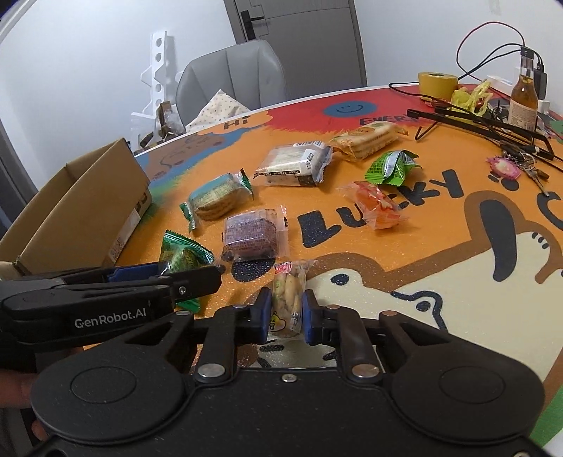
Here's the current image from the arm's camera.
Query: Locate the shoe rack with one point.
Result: I can't find the shoe rack in this picture.
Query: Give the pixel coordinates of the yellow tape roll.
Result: (438, 82)
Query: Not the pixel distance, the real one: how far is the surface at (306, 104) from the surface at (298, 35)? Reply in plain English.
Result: Taking depth into account, the surface at (306, 104) and the surface at (298, 35) are 154.0 centimetres apart.
